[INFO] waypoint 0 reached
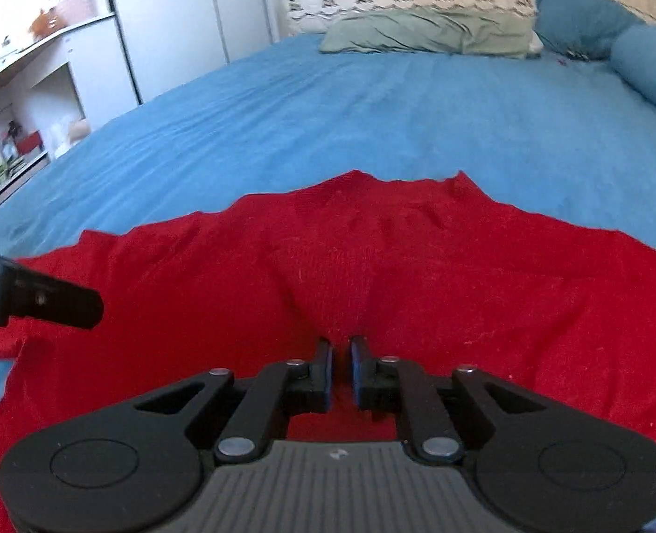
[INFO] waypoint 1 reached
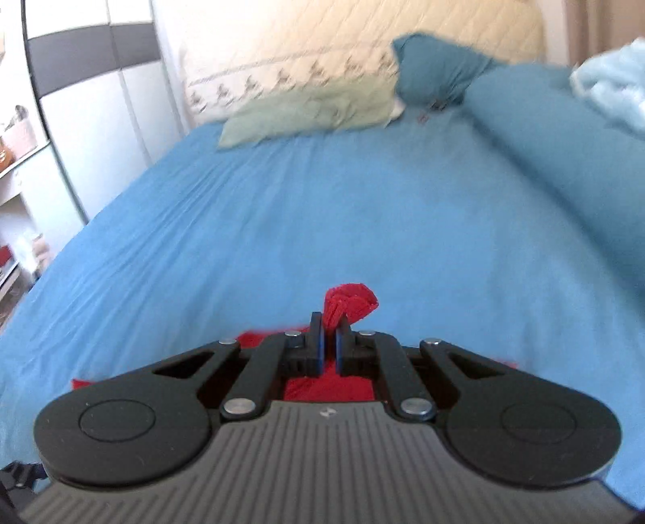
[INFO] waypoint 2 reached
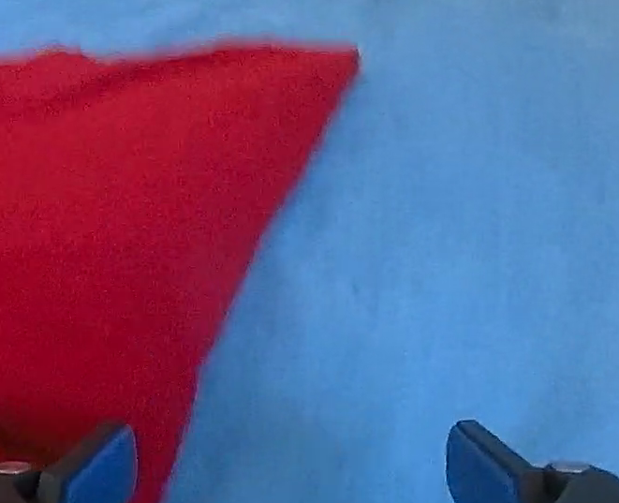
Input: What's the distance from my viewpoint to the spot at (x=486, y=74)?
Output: roughly 44 cm
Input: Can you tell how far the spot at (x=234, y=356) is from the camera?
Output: roughly 23 cm
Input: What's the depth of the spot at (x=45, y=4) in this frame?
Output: roughly 57 cm
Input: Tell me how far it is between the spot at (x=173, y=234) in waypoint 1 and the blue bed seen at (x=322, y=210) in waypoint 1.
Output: roughly 32 cm
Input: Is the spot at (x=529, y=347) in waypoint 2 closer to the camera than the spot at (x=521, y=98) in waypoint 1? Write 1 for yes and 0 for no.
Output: 1
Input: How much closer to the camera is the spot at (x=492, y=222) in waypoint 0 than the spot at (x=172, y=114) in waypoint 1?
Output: 120 cm
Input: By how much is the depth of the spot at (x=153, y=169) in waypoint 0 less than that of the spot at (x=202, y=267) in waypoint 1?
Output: 11 cm
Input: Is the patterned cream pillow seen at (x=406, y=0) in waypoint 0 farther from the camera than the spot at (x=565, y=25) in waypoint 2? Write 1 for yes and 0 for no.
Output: 1
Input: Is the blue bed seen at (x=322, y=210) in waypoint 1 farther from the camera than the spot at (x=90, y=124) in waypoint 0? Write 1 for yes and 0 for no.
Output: 0
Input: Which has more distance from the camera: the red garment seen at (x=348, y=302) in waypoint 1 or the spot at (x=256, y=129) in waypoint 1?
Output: the spot at (x=256, y=129) in waypoint 1
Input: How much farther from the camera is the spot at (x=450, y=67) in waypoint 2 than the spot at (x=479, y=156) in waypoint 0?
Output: 14 cm
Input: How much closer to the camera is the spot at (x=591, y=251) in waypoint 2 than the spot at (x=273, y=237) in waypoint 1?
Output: 24 cm
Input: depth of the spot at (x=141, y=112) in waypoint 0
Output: roughly 61 cm
